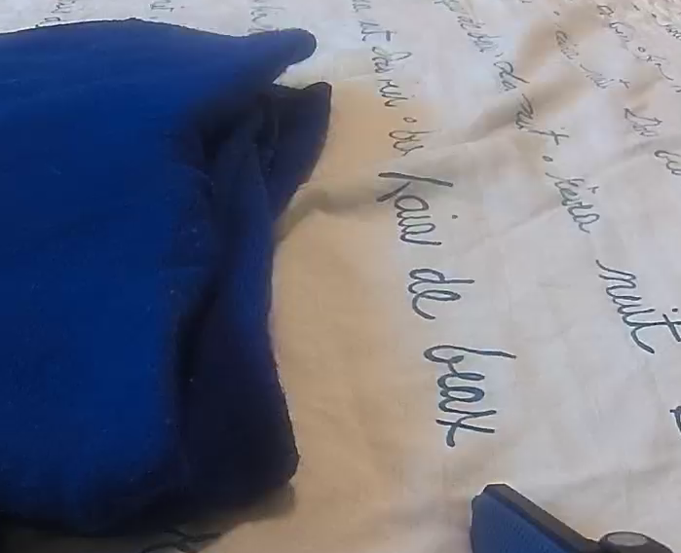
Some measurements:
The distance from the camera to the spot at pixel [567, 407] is 18 cm.
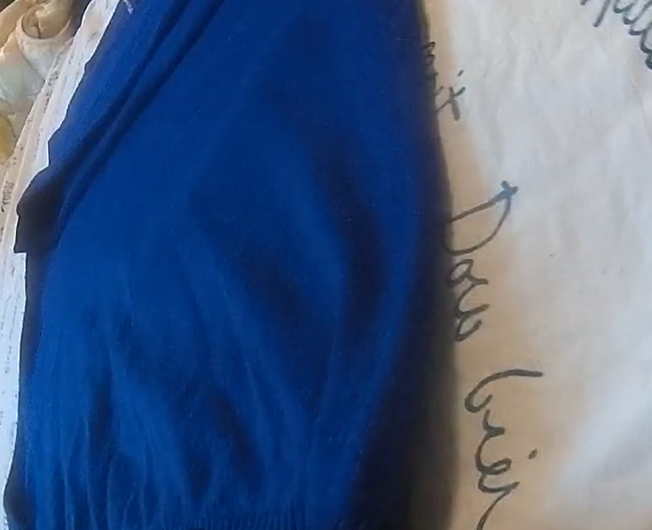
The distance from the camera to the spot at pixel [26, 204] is 50 cm.
